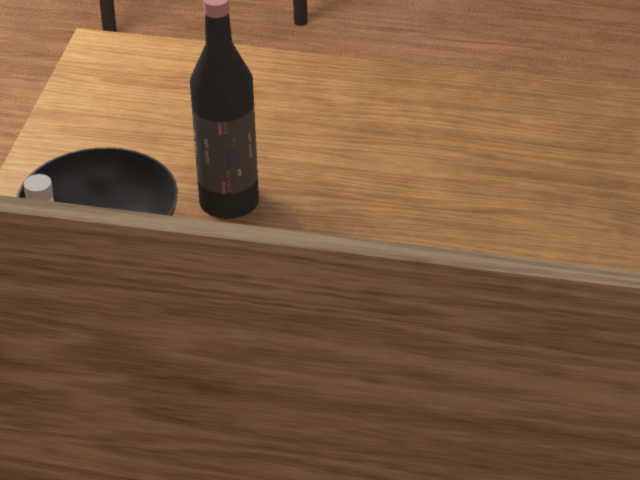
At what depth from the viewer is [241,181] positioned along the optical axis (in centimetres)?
242.5

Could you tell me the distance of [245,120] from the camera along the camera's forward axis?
93.44 inches

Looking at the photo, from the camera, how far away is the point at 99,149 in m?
2.46

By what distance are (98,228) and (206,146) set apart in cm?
79.8

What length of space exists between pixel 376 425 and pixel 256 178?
0.82m

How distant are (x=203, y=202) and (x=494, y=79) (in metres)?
0.47

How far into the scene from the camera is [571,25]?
153.73 inches

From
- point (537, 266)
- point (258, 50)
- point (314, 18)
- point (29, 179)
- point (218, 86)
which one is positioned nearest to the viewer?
point (537, 266)

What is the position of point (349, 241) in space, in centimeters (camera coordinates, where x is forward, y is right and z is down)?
(157.3, 2.4, 0.1)

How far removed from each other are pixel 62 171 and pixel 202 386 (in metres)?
0.82

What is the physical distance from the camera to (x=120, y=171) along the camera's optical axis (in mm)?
2471

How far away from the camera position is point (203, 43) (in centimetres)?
275.4

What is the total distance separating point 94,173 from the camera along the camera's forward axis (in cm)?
247.3

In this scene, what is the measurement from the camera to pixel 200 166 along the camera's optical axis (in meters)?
2.42

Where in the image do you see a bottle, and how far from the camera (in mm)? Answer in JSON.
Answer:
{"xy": [224, 121], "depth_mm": 2359}

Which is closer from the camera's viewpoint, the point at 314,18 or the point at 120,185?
the point at 120,185

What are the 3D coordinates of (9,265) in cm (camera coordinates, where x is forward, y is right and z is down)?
(164.9, -26.0, 2.1)

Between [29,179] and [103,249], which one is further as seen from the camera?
[29,179]
